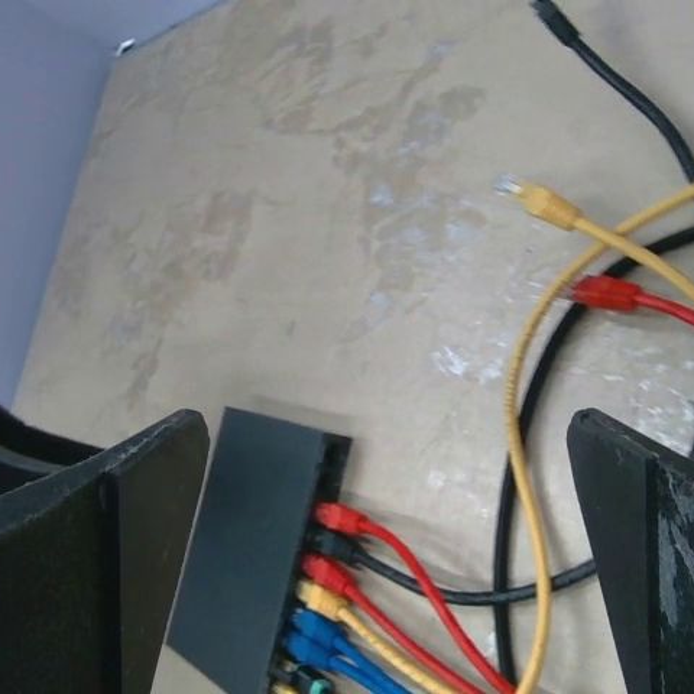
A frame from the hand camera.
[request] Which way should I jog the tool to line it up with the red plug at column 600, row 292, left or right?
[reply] right
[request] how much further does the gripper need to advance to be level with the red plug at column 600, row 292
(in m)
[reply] 0.123
